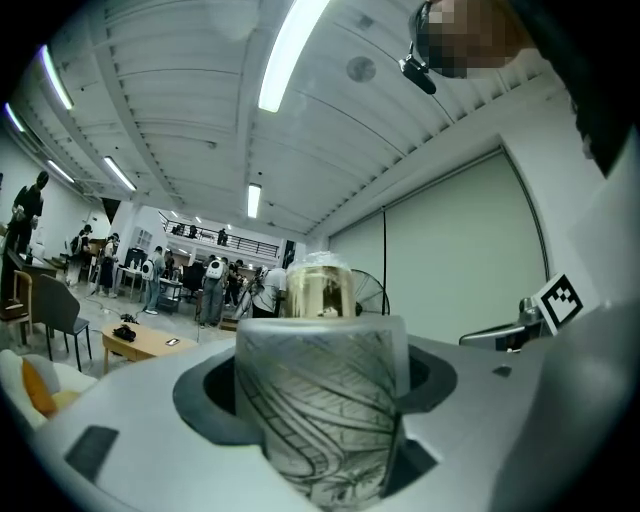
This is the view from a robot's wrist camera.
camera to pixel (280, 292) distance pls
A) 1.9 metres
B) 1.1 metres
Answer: A
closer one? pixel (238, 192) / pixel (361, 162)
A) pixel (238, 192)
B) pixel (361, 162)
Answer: B
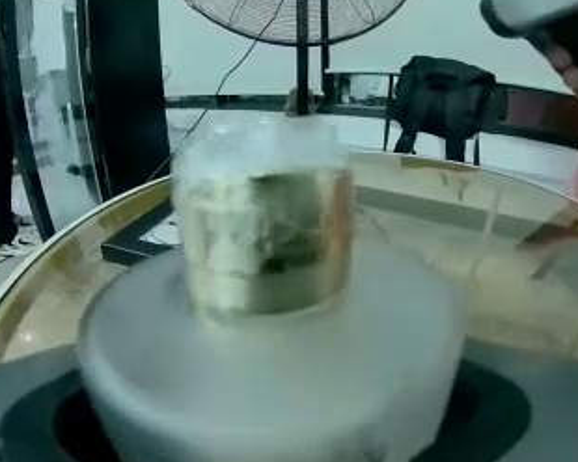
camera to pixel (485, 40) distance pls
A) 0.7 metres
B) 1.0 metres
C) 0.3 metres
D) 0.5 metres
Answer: B
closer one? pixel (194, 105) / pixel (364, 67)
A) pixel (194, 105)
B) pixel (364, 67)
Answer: B
